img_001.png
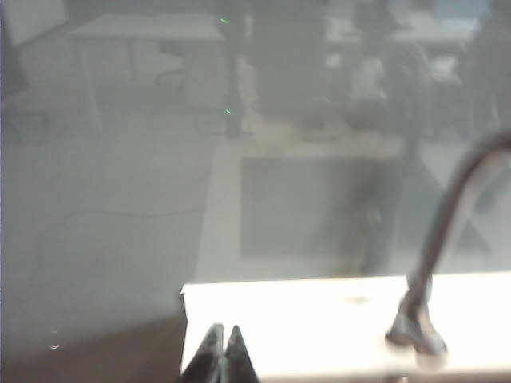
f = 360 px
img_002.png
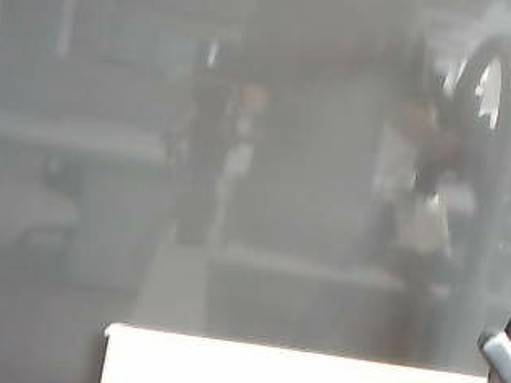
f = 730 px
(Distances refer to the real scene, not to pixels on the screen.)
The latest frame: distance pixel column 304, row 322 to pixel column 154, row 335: 13.4 cm
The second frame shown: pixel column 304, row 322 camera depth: 66.5 cm
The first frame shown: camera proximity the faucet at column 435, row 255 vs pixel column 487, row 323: the faucet at column 435, row 255
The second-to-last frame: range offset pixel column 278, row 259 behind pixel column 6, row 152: 13.3 cm
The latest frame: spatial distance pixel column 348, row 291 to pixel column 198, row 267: 13.8 cm
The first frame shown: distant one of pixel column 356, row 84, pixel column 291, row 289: pixel column 291, row 289
